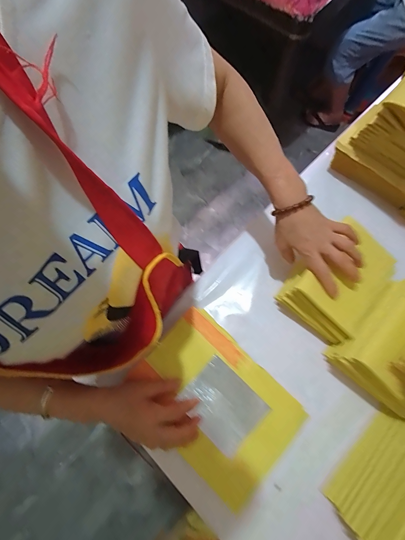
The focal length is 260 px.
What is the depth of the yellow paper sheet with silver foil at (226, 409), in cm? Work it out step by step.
Edge pixels: (155, 346), (274, 463)
Physical span ≈ 23.9 cm
Span in the image = √((274 - 155)² + (463 - 346)²) = 167 px
Depth = focal length × physical span / span in the image = 260 × 23.9 / 167 = 37.2 cm
